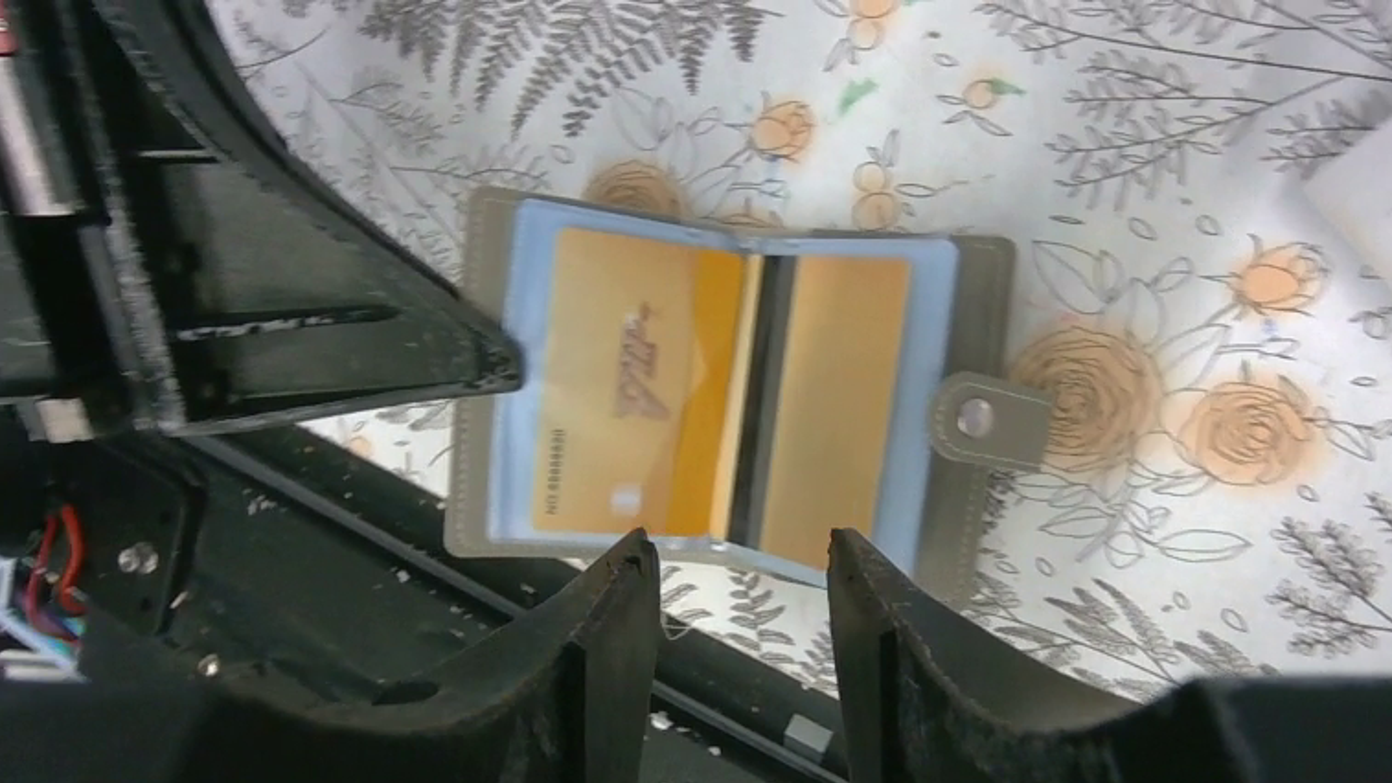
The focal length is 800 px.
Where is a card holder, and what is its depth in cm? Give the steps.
Position in the image: (764, 403)
Opposite edges: (527, 376), (1048, 418)
Apparent size = √((1048 - 527)² + (418 - 376)²) = 523 px
Real size ≈ 13.7 cm
Distance = focal length × real size / apparent size = 800 × 13.7 / 523 = 21.0 cm
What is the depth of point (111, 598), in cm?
34.3
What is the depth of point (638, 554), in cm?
12.9
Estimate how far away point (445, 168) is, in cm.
28.0
